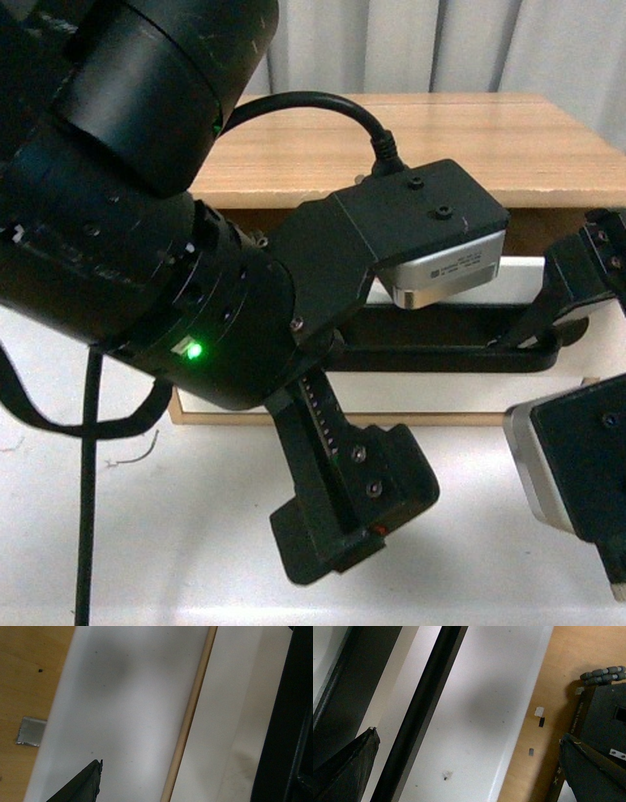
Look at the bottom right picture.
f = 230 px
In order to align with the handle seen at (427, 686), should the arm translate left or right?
left
